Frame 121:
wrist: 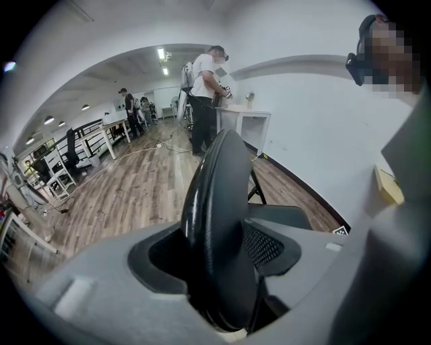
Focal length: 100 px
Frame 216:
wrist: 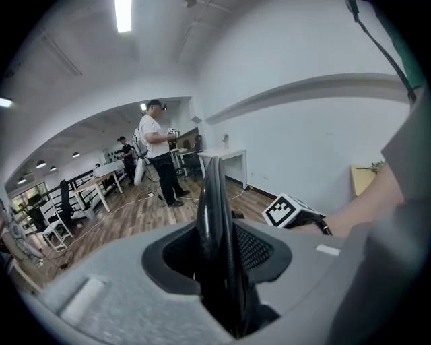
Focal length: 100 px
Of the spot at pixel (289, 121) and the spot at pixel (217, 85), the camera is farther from the spot at pixel (217, 85).
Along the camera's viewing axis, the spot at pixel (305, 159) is 0.9 metres out.
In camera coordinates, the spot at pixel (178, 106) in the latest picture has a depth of 4.3 metres.
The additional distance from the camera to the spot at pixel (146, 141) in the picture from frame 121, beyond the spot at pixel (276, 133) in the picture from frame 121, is 1.3 metres.
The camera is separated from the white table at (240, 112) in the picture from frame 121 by 1.2 metres.
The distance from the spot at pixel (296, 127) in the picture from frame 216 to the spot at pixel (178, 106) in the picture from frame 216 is 5.0 metres.
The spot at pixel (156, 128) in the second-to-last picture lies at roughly 3.9 metres from the camera.
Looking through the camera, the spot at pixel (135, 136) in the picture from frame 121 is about 3.2 metres away.
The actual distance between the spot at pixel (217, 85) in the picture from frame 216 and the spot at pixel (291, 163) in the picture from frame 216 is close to 1.8 metres.
